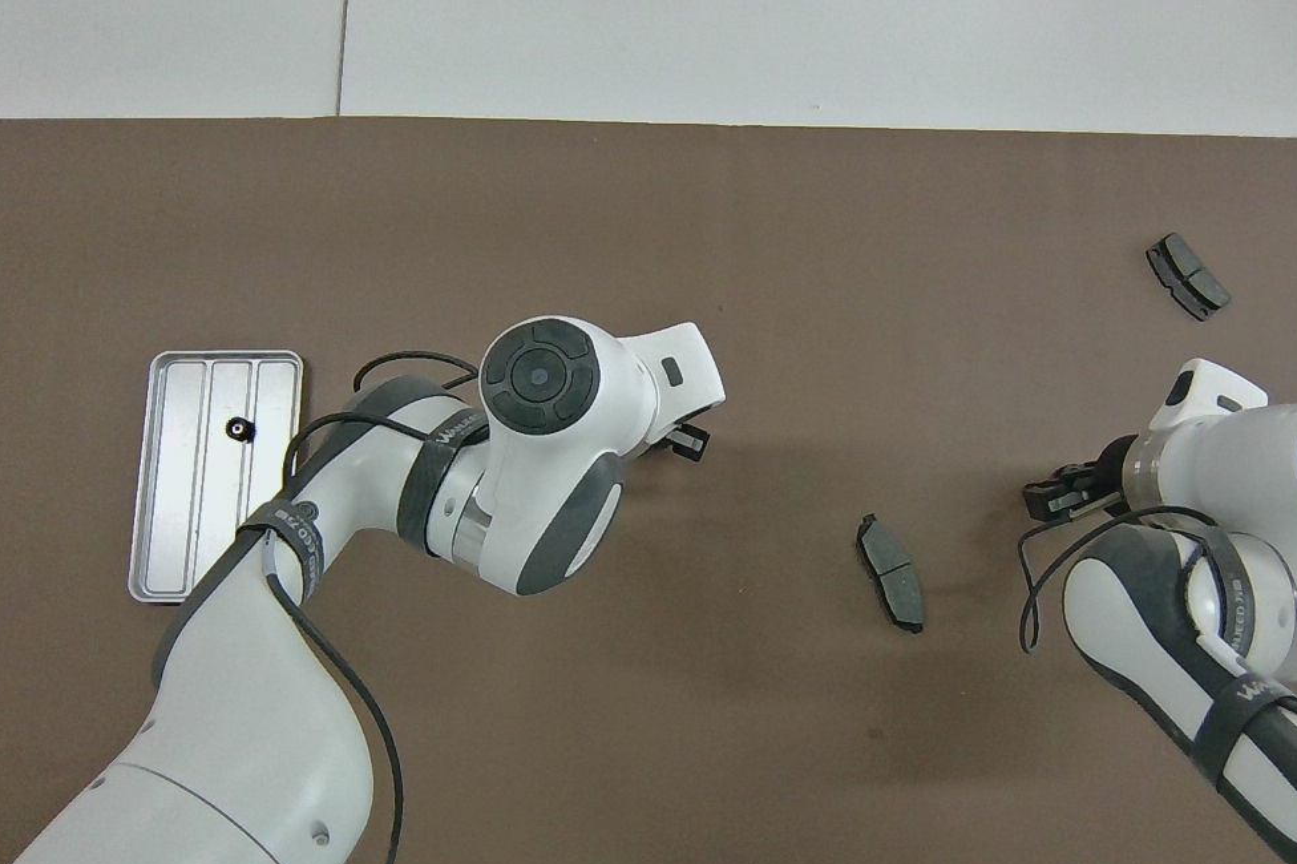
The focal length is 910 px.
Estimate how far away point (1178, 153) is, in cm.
92.9
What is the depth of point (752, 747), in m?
0.850
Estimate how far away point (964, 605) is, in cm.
86.2
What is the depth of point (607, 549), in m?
0.869
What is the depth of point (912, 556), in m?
0.862
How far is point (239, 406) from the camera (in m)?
0.886
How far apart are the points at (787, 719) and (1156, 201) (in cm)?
63.8
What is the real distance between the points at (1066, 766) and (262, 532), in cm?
71.5
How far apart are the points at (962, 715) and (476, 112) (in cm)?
76.7
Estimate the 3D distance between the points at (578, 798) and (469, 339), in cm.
45.0
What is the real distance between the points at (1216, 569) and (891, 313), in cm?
42.8
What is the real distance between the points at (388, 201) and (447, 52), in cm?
17.0
